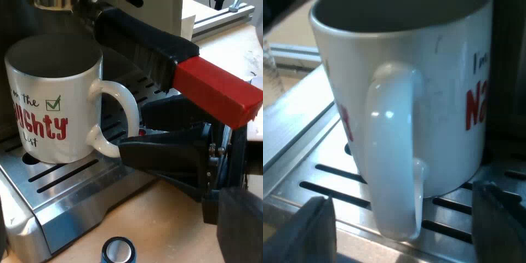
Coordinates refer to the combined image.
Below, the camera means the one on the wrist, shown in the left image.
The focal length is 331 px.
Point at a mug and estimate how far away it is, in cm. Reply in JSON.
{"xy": [53, 98], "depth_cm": 26.2}
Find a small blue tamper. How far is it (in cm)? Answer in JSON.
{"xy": [118, 251], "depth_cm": 23.7}
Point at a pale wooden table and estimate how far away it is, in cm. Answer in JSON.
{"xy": [171, 219], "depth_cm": 34.0}
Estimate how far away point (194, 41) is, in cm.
62.7
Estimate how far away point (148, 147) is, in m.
0.242
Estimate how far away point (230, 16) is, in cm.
65.6
